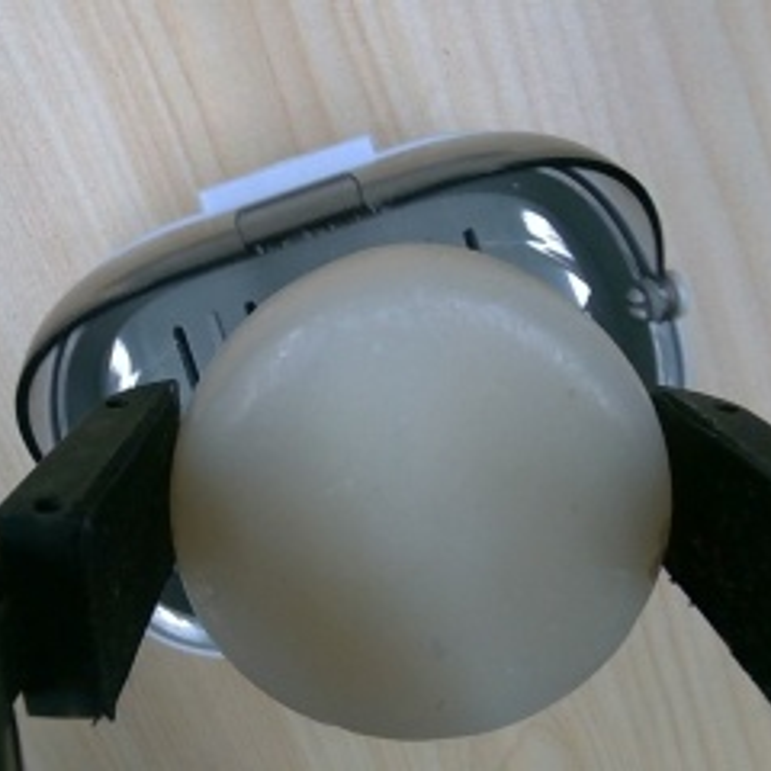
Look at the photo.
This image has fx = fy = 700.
i need the depth for the round white soap bar at [422, 489]
In centimeters, please. Digits only.
Answer:
7.7
The round white soap bar at [422, 489] — how wide is it in reality? In centimeters, please. Digits only.
Answer:
5.7
